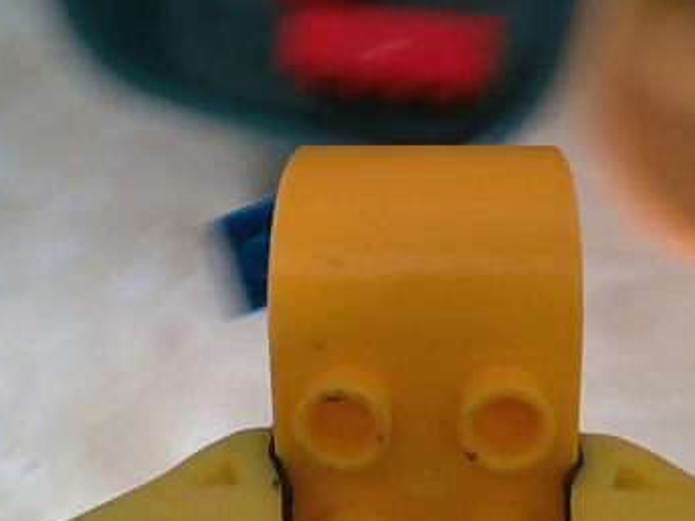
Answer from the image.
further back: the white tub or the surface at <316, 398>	Not visible.
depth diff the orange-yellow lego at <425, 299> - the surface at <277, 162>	-21.2 centimeters.
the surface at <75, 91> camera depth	30.8 centimeters.
